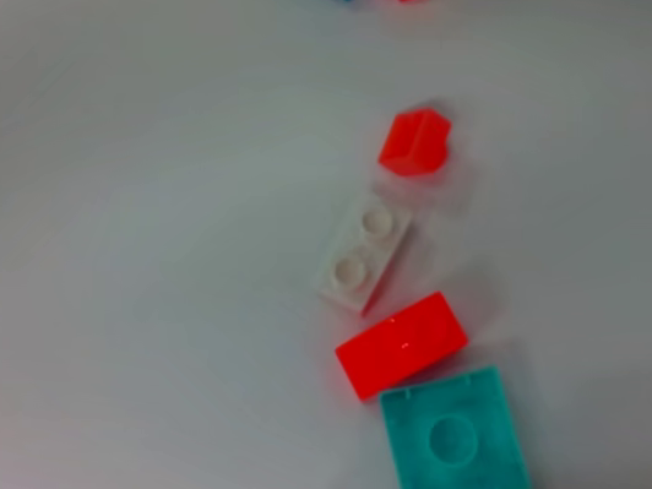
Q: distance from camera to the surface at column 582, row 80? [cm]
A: That's 21.9 centimetres.
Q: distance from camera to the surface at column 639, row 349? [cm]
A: That's 20.1 centimetres.
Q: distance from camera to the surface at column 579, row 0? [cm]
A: That's 22.5 centimetres.
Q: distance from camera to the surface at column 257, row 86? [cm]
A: That's 22.4 centimetres.
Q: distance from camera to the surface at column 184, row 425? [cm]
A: That's 20.1 centimetres.
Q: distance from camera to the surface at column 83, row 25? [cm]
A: That's 23.1 centimetres.
